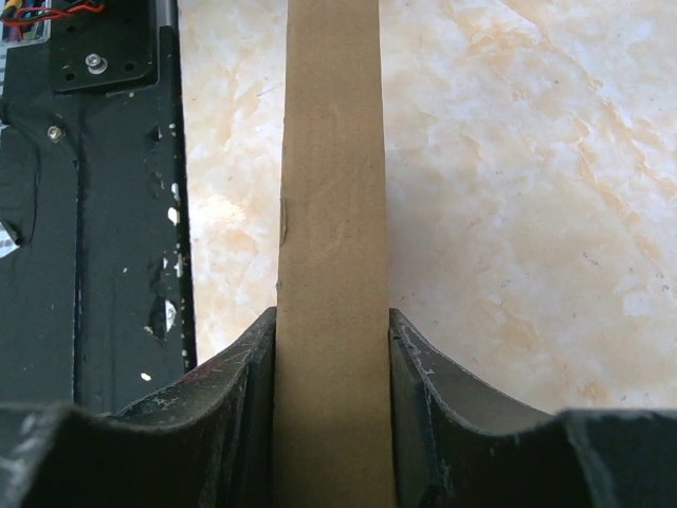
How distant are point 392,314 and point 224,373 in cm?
6.0

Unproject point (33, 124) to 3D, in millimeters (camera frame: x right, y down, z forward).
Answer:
(-199, -85, 301)

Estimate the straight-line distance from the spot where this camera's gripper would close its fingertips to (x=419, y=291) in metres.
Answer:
0.118

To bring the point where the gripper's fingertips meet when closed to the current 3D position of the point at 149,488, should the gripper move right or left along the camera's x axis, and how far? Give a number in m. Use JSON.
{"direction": "left", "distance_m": 0.020}

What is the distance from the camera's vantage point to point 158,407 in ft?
0.242

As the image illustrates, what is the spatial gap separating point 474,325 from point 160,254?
0.612ft

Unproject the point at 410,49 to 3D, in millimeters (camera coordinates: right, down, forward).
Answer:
(49, -137, 306)

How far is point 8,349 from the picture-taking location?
0.256m

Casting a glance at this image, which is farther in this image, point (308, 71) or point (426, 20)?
point (426, 20)

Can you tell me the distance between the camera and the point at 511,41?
0.992 ft

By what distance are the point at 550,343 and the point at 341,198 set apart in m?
0.174

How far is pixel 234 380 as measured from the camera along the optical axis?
0.288 feet

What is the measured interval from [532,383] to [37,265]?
28.9cm

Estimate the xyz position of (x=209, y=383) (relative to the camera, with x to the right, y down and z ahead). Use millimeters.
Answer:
(-24, 24, 87)

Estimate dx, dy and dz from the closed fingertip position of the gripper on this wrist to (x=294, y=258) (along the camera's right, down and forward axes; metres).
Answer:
(-0.011, -0.020, -0.025)

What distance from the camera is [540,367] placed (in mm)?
241

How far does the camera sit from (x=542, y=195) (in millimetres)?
269

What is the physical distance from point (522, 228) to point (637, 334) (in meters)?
0.084

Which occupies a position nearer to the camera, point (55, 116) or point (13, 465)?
point (13, 465)

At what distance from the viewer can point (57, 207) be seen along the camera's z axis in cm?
28.2

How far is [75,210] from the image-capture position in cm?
28.1

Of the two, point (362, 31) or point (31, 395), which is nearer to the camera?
point (362, 31)

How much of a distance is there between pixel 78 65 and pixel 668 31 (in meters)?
0.395

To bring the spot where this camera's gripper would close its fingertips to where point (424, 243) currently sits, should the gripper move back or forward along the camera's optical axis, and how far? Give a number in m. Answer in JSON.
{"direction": "forward", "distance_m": 0.117}

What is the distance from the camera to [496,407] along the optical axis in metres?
0.074

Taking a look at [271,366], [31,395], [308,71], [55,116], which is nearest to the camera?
[271,366]

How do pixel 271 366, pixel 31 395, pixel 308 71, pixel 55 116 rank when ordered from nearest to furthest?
pixel 271 366
pixel 308 71
pixel 31 395
pixel 55 116
